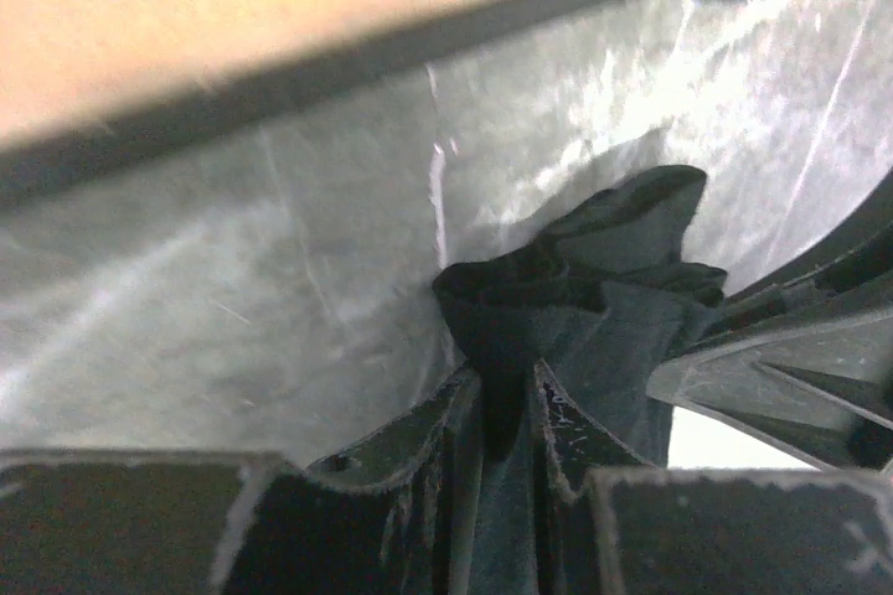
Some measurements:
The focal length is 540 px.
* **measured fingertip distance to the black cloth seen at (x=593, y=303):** 3.1 centimetres
